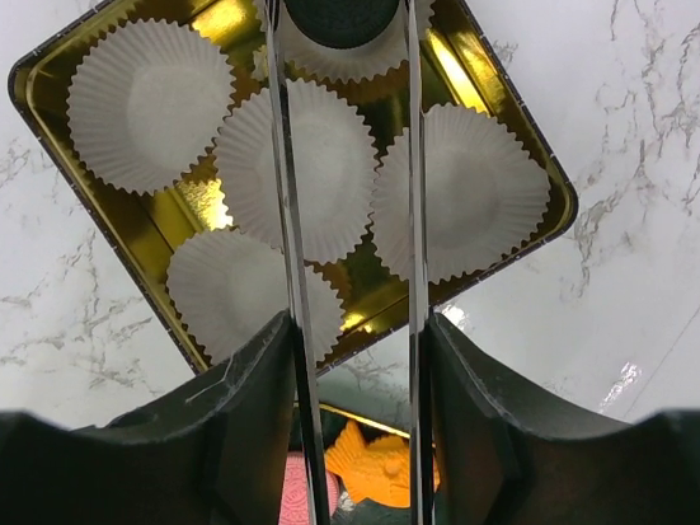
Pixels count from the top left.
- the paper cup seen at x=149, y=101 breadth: 0.065 metres
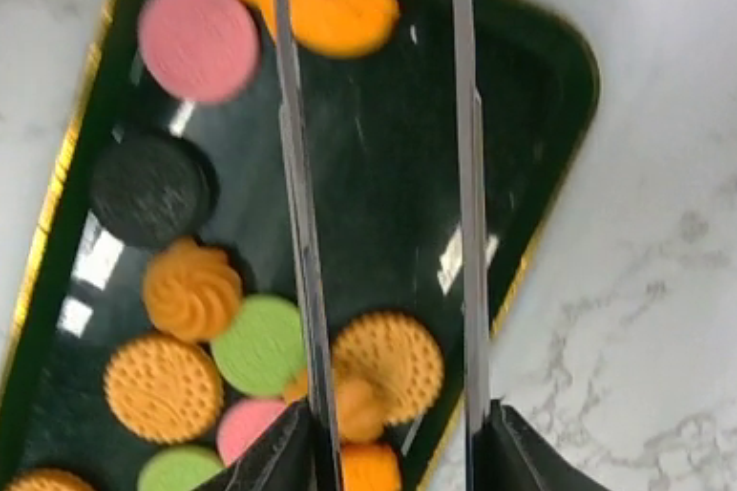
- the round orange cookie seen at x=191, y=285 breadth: 0.039 metres
